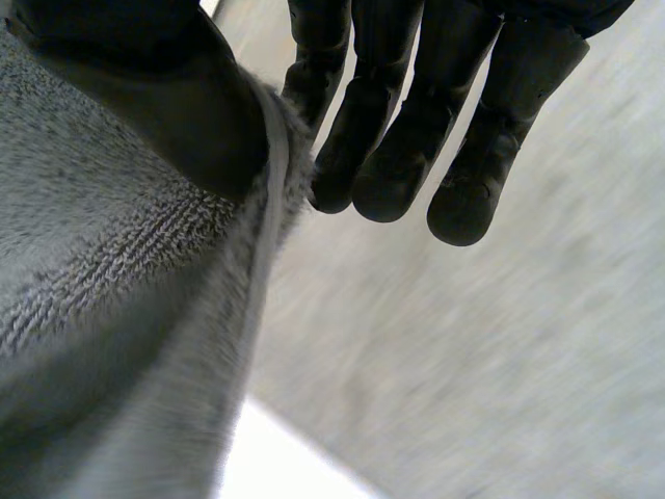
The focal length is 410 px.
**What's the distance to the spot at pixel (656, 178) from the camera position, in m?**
Roughly 0.455m.

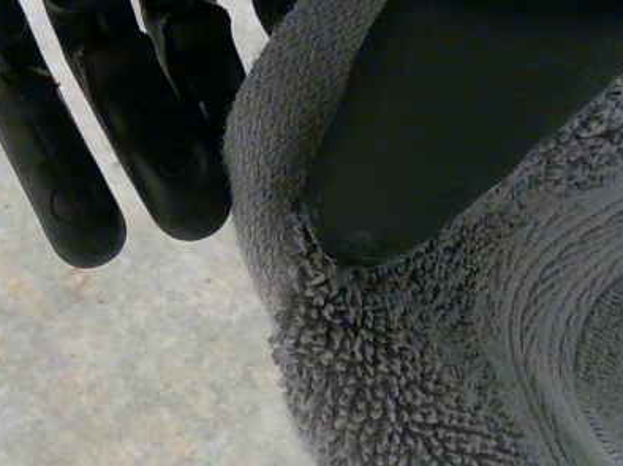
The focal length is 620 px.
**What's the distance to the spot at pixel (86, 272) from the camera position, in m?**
Roughly 0.677m.

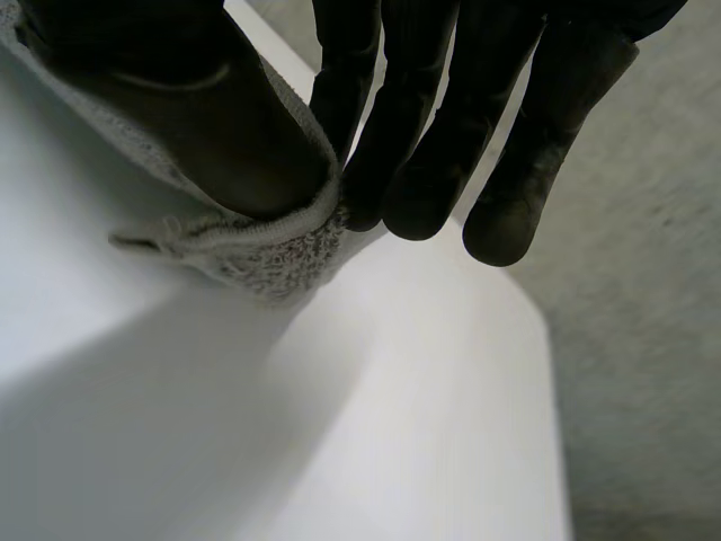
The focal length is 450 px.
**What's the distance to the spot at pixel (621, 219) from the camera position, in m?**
Roughly 0.613m.

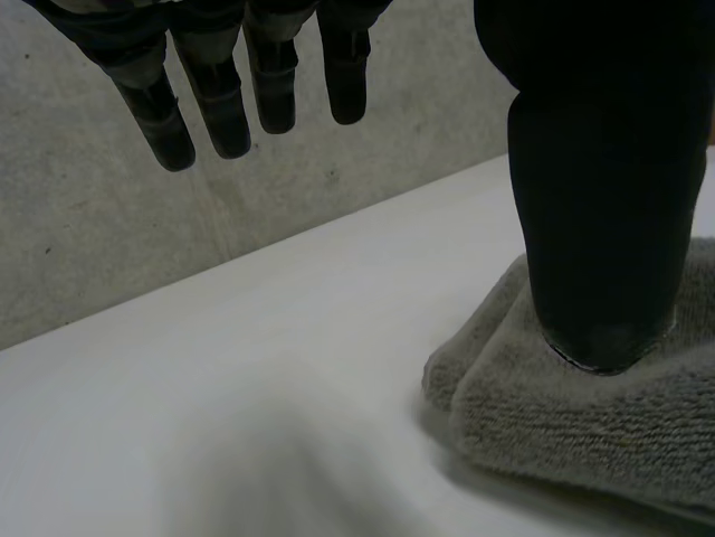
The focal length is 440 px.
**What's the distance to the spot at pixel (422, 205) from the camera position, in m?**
Roughly 0.718m.

